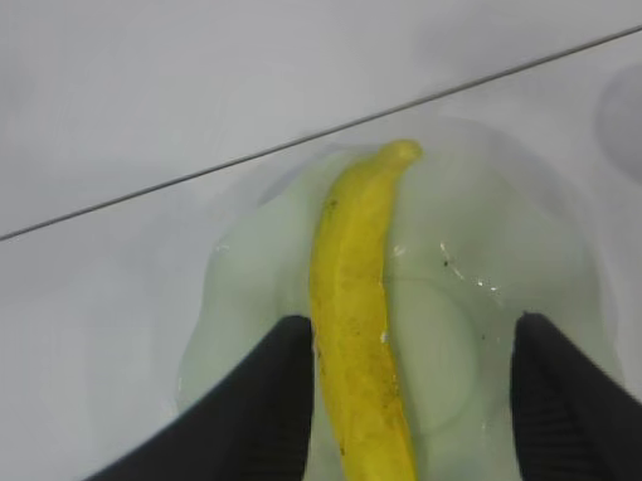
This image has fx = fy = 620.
- Find the left/right offset of the banana seen at [356, 331] relative to the tips of the gripper. [m]
- left by 0.026 meters
- How far must the end effector move forward until its tips are level with the banana seen at [356, 331] in m?
- 0.175 meters
